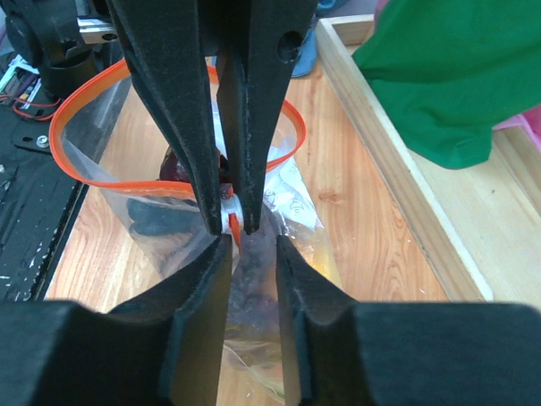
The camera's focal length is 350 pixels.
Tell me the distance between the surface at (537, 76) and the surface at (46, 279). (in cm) They're about 59.0 centimetres apart.
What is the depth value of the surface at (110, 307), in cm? Roughly 34.1 centimetres from the viewpoint.
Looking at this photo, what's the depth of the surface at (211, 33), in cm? Somewhere near 9.7 centimetres.
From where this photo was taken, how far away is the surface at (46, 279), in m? The camera is 0.340 metres from the surface at (46, 279).
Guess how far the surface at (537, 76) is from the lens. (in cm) Somewhere near 41.0 centimetres.
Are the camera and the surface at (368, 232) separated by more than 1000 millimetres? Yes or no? No
